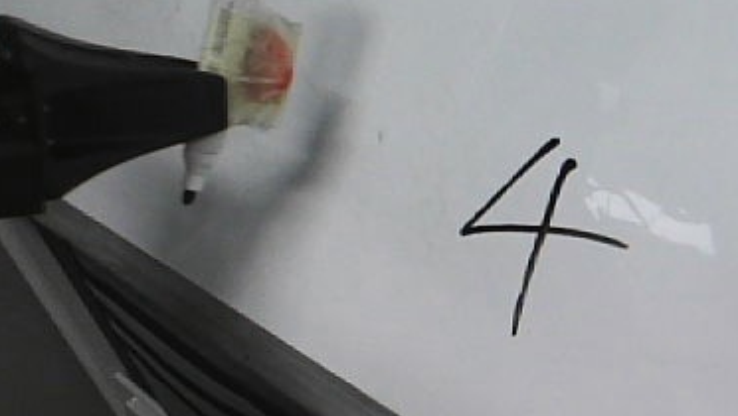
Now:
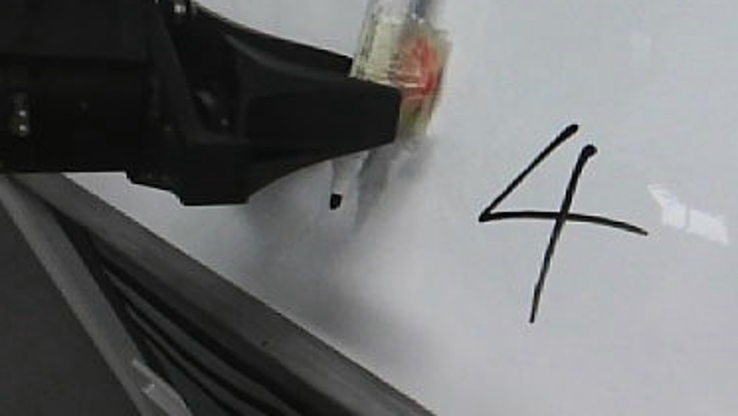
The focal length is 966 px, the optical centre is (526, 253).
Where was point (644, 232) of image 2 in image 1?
[625, 245]
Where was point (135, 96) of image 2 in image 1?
moved
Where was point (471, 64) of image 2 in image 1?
[453, 78]
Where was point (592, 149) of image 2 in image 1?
[573, 163]
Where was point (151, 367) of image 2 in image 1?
[134, 381]
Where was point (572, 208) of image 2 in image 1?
[553, 222]
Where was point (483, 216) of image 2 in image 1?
[465, 230]
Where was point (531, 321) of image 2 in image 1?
[513, 334]
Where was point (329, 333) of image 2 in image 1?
[311, 347]
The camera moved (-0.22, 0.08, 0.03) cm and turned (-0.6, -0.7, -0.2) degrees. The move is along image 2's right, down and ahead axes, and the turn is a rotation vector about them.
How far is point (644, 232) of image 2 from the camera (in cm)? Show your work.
Same point in image 1: (625, 245)
Lens distortion: small
With the camera's turn undone = (625, 245) rotated by (0.6, 0.7, 0.2) degrees = (637, 235)
Parallax in x = 637 − 644 = -7 px, too small to triangulate
Estimated depth ≈ 32.0 cm
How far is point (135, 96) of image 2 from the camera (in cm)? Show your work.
Same point in image 1: it moved, so can't triangulate
Estimated depth ≈ 31.2 cm
